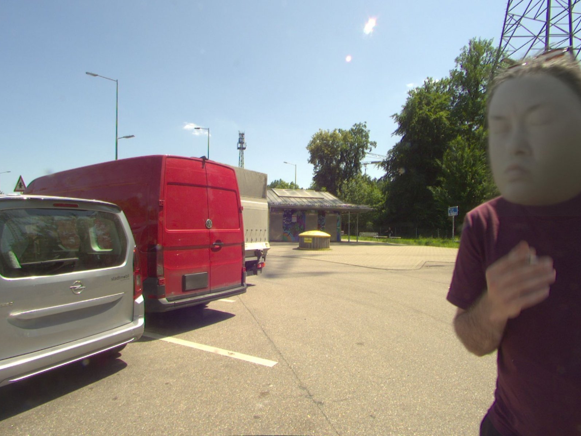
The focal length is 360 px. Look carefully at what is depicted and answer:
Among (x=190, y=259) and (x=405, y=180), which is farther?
(x=405, y=180)

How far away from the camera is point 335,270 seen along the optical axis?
12.8m

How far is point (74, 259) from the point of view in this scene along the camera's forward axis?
3.19m

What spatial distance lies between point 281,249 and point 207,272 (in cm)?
1659

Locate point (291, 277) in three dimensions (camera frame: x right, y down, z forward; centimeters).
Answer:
(1, 175, 1090)

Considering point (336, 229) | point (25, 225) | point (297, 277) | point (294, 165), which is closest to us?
point (25, 225)

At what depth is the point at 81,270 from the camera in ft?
10.4

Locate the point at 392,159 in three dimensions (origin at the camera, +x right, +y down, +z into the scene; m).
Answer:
(15.06, -8.31, 54.01)

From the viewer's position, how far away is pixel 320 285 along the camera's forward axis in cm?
950

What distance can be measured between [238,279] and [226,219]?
1.02 m

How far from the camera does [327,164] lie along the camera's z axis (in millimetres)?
63758

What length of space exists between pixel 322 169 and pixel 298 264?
51.8m

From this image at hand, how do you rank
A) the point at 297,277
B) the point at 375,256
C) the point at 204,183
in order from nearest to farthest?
the point at 204,183, the point at 297,277, the point at 375,256

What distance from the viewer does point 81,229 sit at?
4029 mm

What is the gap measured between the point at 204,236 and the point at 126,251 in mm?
1711

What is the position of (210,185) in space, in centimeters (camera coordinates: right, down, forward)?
(-126, -49, 552)

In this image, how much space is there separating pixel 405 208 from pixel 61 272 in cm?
5244

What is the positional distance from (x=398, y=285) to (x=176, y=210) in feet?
21.6

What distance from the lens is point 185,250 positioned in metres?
5.07

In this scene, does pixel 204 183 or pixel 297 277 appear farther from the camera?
pixel 297 277

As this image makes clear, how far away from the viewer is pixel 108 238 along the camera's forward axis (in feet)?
11.7

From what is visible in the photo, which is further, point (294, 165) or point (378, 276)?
point (294, 165)

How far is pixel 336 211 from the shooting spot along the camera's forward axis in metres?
30.8
